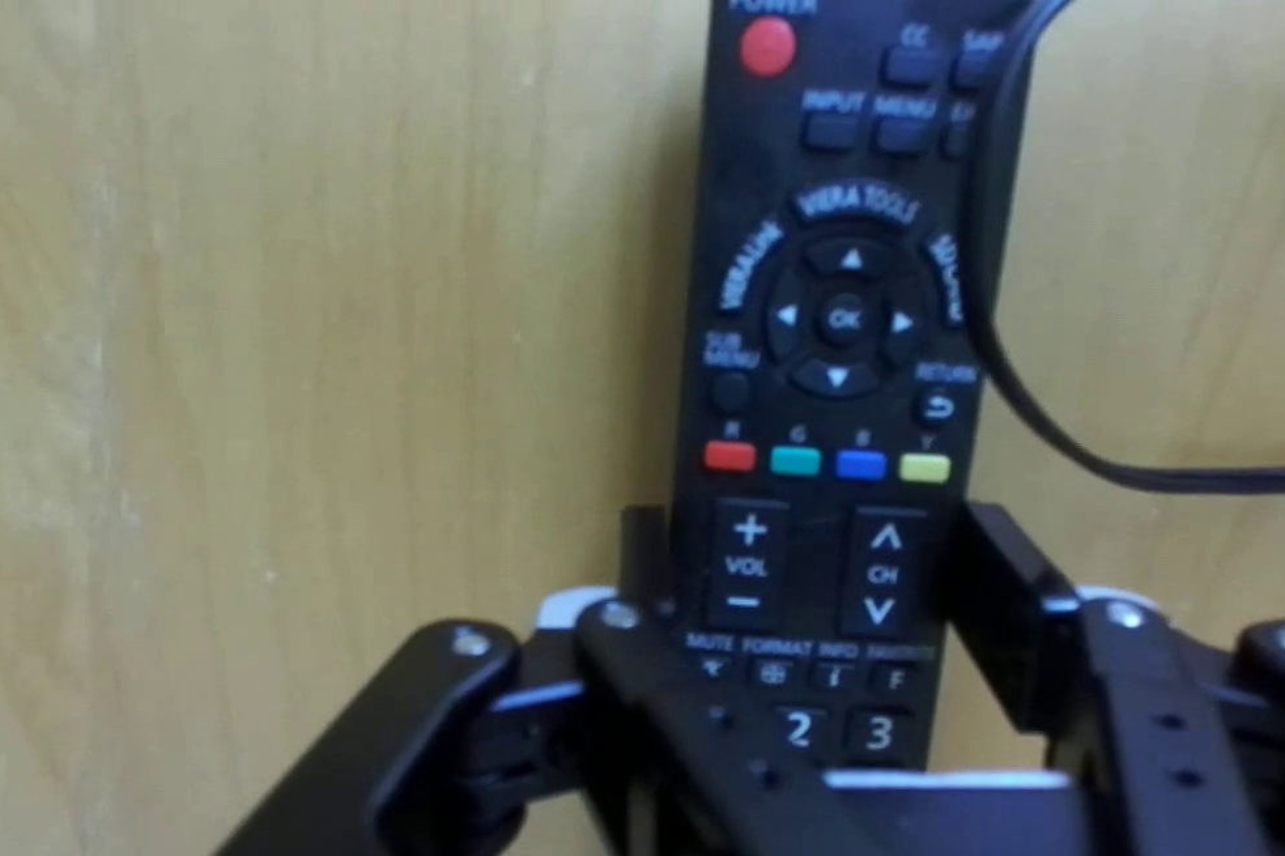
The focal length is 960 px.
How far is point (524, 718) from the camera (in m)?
0.115
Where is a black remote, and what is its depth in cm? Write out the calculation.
Pixel: (830, 370)
Opposite edges: (685, 364), (979, 387)
Apparent span = sqrt((979 - 685)**2 + (387 - 364)**2) = 295 px
Physical span ~ 4.7 cm
Distance from the camera = focal length * physical span / apparent span = 960 * 4.7 / 295 = 15.3 cm
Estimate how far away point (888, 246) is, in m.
0.149
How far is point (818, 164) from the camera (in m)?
0.146
